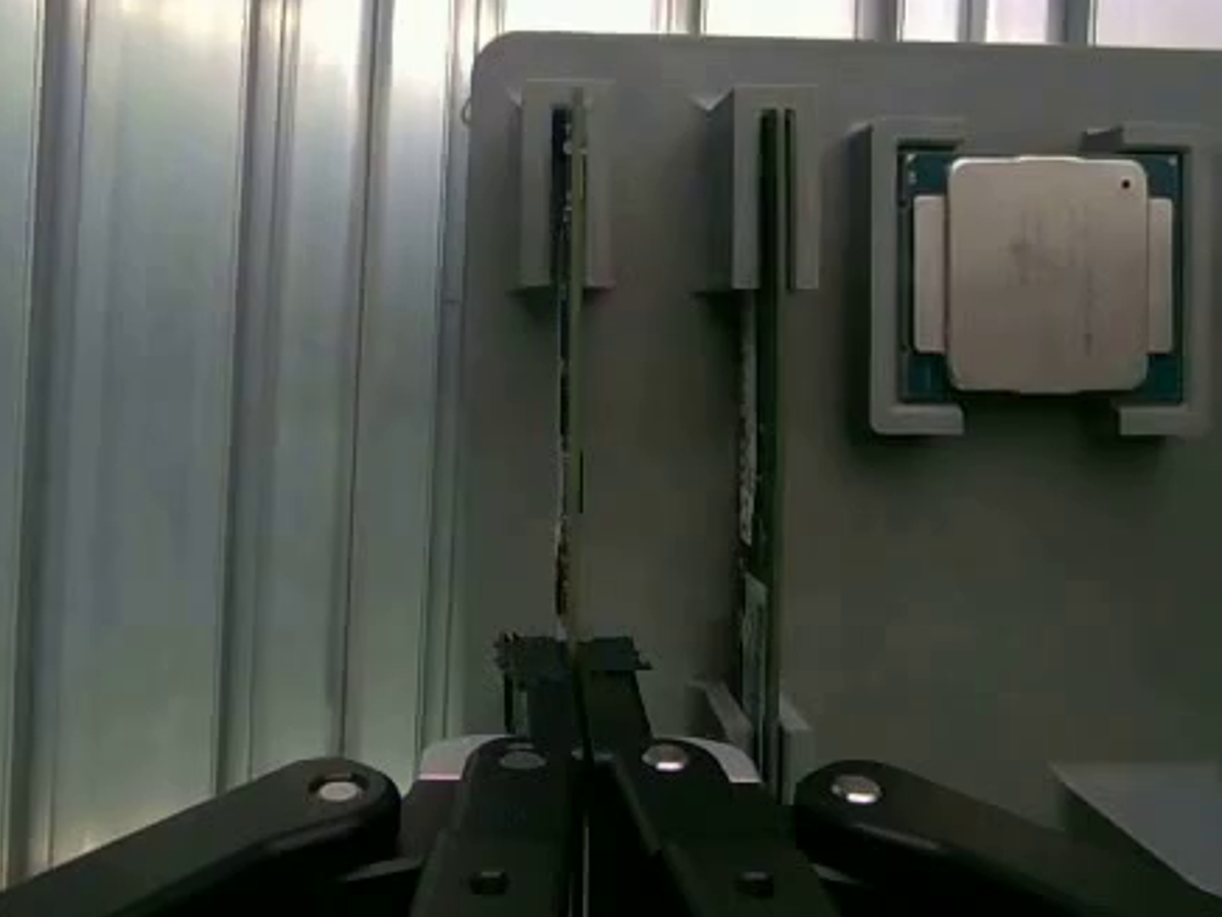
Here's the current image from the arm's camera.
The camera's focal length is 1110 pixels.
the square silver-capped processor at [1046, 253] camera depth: 20.0 centimeters
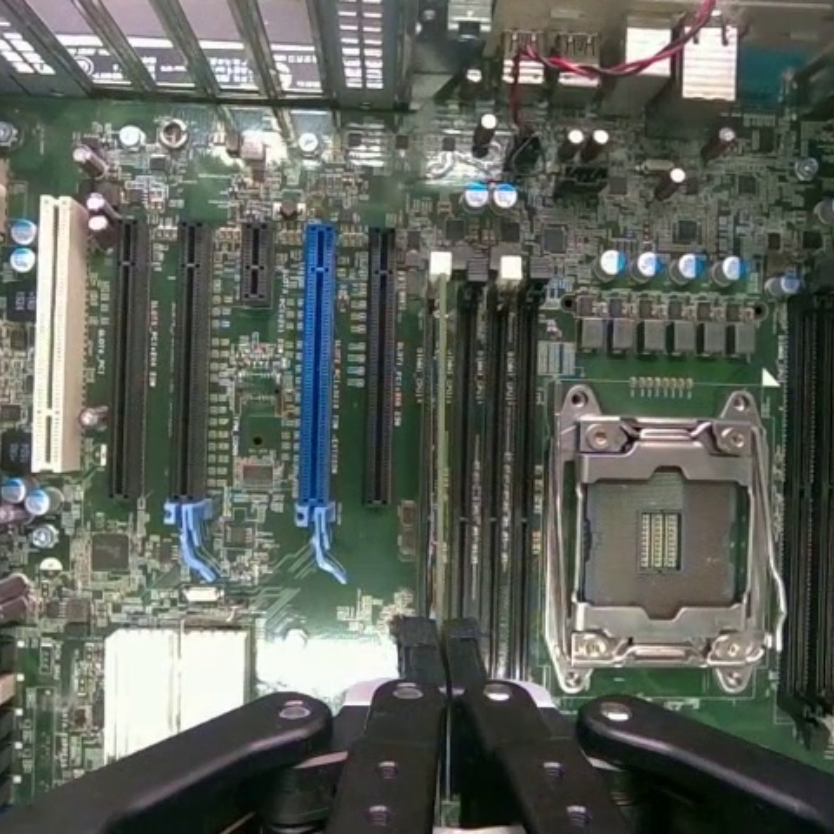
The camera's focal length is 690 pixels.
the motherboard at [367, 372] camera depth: 22.6 centimeters
